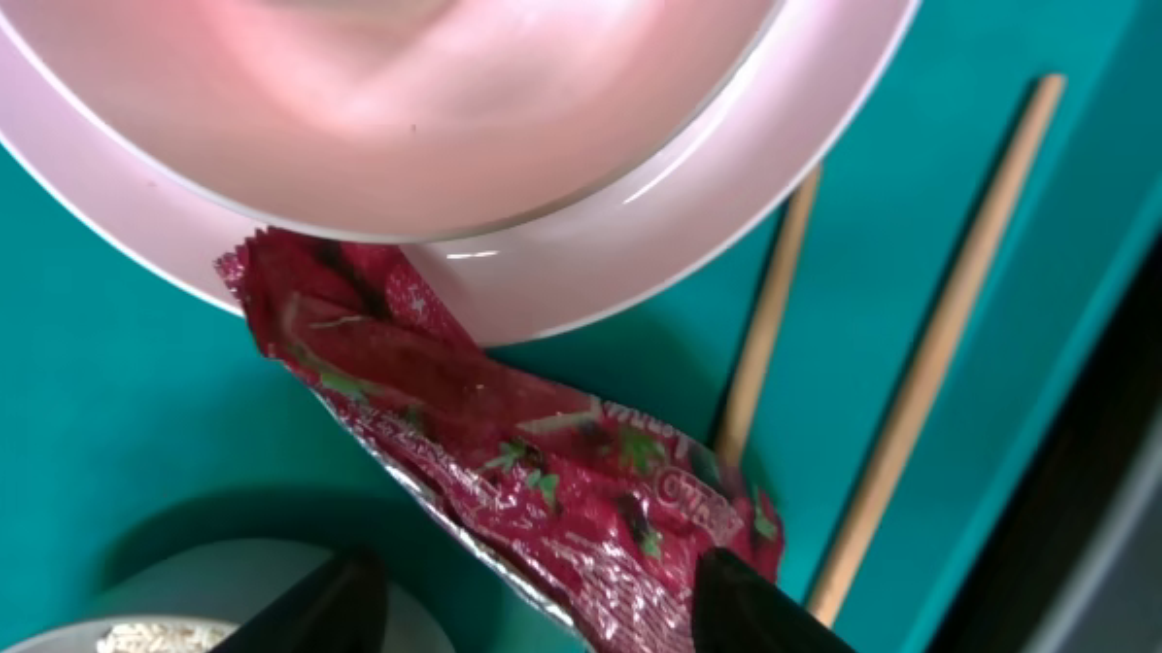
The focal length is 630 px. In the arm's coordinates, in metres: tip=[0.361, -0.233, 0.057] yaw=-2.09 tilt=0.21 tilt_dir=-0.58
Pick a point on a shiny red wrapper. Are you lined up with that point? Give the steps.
Shiny red wrapper: pixel (502, 438)
Where the gripper would land: (534, 506)
Gap right in the image ≈ -0.006 m
Gap up in the image ≈ 0.014 m
Image right, in the arm's axes = (cos(yaw), sin(yaw)) = (cos(-2.09), sin(-2.09)) = (-0.496, -0.868)
Image up, in the arm's axes = (-sin(yaw), cos(yaw)) = (0.868, -0.496)
Move = gap right × image right + gap up × image up = -0.006 × (-0.496, -0.868) + 0.014 × (0.868, -0.496) = (0.015, -0.002) m
Target = tip + move = (0.361, -0.233) + (0.015, -0.002) = (0.376, -0.235) m
Distance to move = √(0.015² + (-0.002)²) = 0.015 m
Lined up (within 0.02 m)? 0.015 < 0.02, so yes
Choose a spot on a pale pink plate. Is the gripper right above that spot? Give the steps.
Pale pink plate: pixel (444, 135)
Where the gripper would land: (534, 506)
Gap right in the image ≈ -0.018 m
Gap up in the image ≈ 0.067 m
Image right, in the arm's axes = (cos(yaw), sin(yaw)) = (cos(-2.09), sin(-2.09)) = (-0.496, -0.868)
Image up, in the arm's axes = (-sin(yaw), cos(yaw)) = (0.868, -0.496)
Move = gap right × image right + gap up × image up = -0.018 × (-0.496, -0.868) + 0.067 × (0.868, -0.496) = (0.067, -0.018) m
Target = tip + move = (0.361, -0.233) + (0.067, -0.018) = (0.428, -0.251) m
Distance to move = √(0.067² + (-0.018)²) = 0.069 m
Lined up (within 0.02 m)? 0.069 ≥ 0.02, so no
